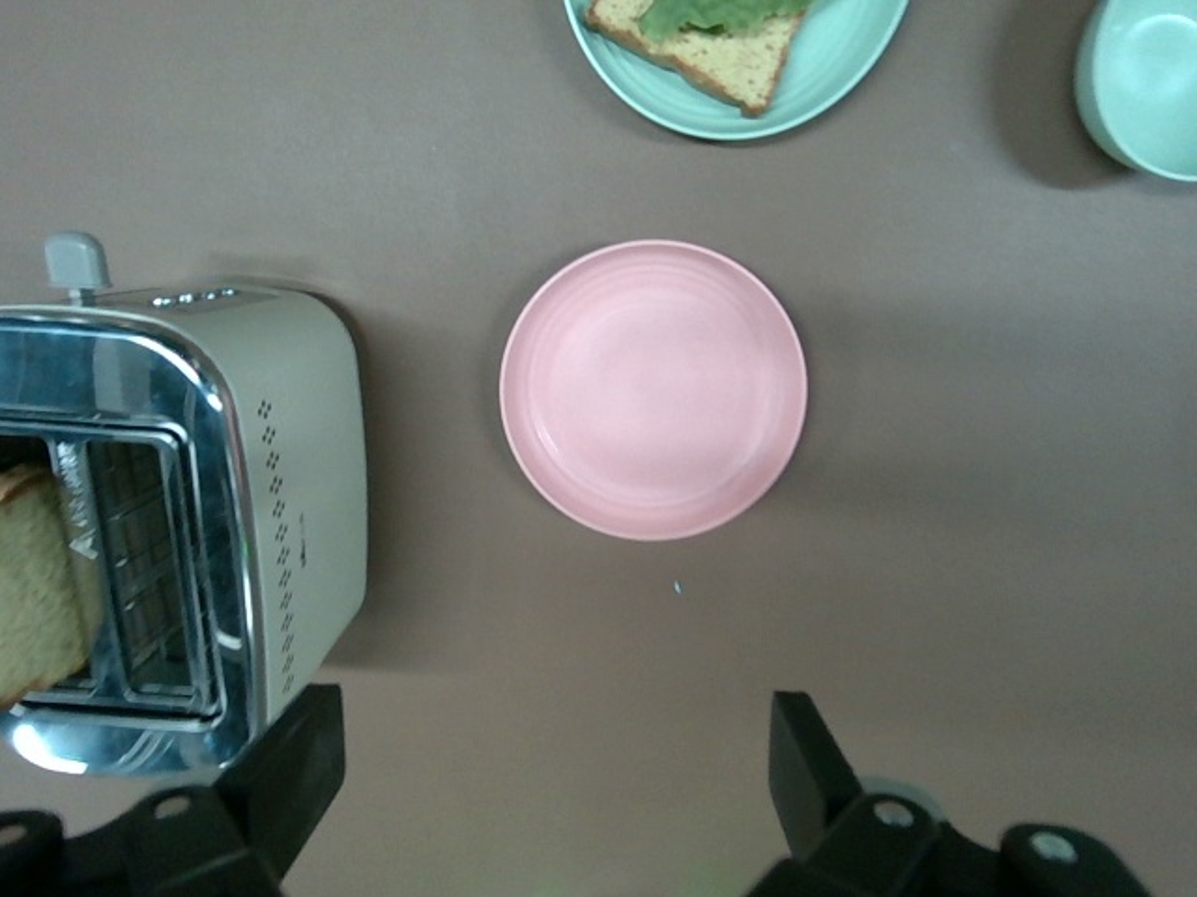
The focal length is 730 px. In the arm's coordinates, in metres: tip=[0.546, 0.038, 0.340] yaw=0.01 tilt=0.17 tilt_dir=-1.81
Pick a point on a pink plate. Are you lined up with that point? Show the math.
Pink plate: at (653, 413)
Where the gripper would land: (610, 420)
Offset right in the picture ≈ 0.029 m
Offset up in the picture ≈ 0.005 m
Picture right, in the arm's axes = (cos(yaw), sin(yaw)) = (cos(0.01), sin(0.01)) = (1.000, 0.010)
Picture up, in the arm's axes = (-sin(yaw), cos(yaw)) = (-0.010, 1.000)
Move = offset right × picture right + offset up × picture up = 0.029 × (1.000, 0.010) + 0.005 × (-0.010, 1.000) = (0.029, 0.005) m
Target = tip + move = (0.546, 0.038) + (0.029, 0.005) = (0.575, 0.043) m
Distance to move = √(0.029² + 0.005²) = 0.029 m
Lined up (within 0.02 m)? 0.029 ≥ 0.02, so no
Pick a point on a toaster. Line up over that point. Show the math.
Toaster: at (281, 486)
Where the gripper would land: (610, 420)
Offset right in the picture ≈ -0.167 m
Offset up in the picture ≈ -0.005 m
Picture right, in the arm's axes = (cos(yaw), sin(yaw)) = (cos(0.01), sin(0.01)) = (1.000, 0.010)
Picture up, in the arm's axes = (-sin(yaw), cos(yaw)) = (-0.010, 1.000)
Move = offset right × picture right + offset up × picture up = -0.167 × (1.000, 0.010) + (-0.005) × (-0.010, 1.000) = (-0.167, -0.007) m
Target = tip + move = (0.546, 0.038) + (-0.167, -0.007) = (0.379, 0.031) m
Distance to move = √((-0.167)² + (-0.007)²) = 0.167 m
Lined up already (within 0.02 m)? 0.167 ≥ 0.02, so no
